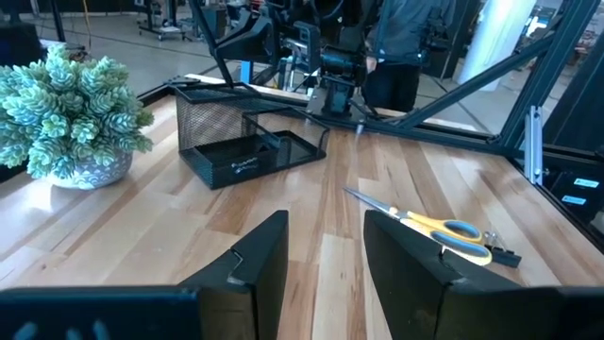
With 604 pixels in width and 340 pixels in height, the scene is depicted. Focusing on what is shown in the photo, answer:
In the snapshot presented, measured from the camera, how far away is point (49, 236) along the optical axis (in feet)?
0.931

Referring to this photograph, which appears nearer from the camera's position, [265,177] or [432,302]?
[432,302]

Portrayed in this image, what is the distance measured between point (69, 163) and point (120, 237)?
0.088m

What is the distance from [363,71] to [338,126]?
0.118 meters

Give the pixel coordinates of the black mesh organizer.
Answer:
(247, 142)

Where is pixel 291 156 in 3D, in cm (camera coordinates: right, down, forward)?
(-2.1, -2.6, 48.7)

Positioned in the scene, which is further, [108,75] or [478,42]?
[478,42]

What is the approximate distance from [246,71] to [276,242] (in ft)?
5.624

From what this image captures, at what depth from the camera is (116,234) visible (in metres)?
0.298

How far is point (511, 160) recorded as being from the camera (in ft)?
2.038

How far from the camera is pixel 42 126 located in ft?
0.884

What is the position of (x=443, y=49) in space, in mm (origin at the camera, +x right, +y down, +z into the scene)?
(623, -552, 1361)

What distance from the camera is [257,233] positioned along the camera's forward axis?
8.3 cm

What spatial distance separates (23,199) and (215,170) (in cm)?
19.9

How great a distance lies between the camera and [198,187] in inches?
15.19

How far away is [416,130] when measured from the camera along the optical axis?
2.092ft

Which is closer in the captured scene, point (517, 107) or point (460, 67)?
point (517, 107)

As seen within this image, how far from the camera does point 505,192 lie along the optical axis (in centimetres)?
49.9
